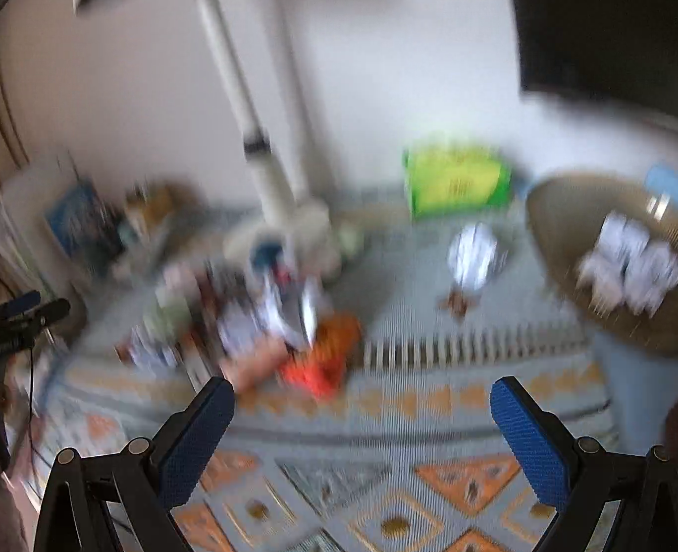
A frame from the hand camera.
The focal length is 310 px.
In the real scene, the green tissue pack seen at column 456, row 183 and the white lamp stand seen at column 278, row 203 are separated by 23.9 cm, point to point.
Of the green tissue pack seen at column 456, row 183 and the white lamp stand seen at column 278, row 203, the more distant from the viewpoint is the white lamp stand.
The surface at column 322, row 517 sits 16.3 cm from the camera.
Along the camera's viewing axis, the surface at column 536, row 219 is 25.0 cm out.
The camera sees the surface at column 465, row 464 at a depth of 16.6 cm.
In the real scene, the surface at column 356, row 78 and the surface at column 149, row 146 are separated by 38.4 cm, point to point.
